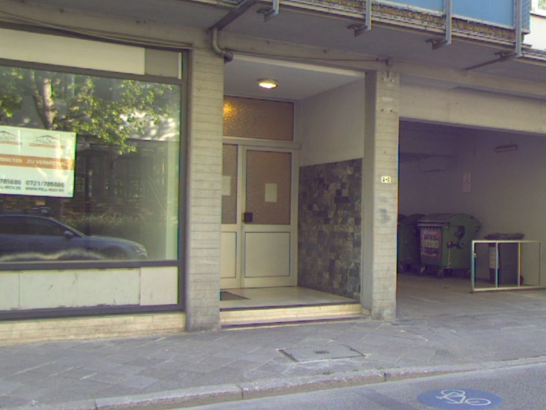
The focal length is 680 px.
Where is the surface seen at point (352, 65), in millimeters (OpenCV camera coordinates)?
(1131, -1885, 9474)

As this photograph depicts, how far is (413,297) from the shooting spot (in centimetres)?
1064

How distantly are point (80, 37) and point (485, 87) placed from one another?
624 centimetres

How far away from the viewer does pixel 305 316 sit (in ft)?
29.4

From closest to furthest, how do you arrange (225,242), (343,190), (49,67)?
(49,67), (343,190), (225,242)

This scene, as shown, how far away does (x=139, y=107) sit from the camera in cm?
1037

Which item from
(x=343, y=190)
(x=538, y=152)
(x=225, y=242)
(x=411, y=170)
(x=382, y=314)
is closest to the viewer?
(x=382, y=314)

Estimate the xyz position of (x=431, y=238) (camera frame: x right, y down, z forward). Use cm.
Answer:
(366, 74, 1517)

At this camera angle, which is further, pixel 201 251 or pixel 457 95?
pixel 457 95

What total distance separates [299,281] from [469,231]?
5.44 meters

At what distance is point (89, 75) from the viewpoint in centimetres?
831

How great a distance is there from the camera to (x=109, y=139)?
523 inches

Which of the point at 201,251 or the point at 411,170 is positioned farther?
the point at 411,170

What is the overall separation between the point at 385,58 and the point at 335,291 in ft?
11.0

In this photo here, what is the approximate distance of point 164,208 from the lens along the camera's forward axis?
354 inches

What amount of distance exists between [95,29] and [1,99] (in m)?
6.06

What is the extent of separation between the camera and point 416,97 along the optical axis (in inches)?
405

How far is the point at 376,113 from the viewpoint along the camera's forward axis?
9.40 metres

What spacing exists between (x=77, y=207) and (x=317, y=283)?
941cm

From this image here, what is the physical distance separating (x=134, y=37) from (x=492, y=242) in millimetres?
8739

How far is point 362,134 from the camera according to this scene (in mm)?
9567

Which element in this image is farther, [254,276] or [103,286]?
[254,276]

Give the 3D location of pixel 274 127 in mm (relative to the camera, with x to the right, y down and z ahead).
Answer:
(52, -1277, 11713)
